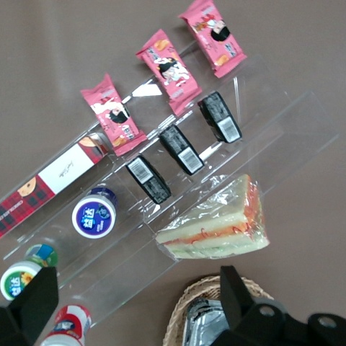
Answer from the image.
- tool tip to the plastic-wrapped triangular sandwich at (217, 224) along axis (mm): 149
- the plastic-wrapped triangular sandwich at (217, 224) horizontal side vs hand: right
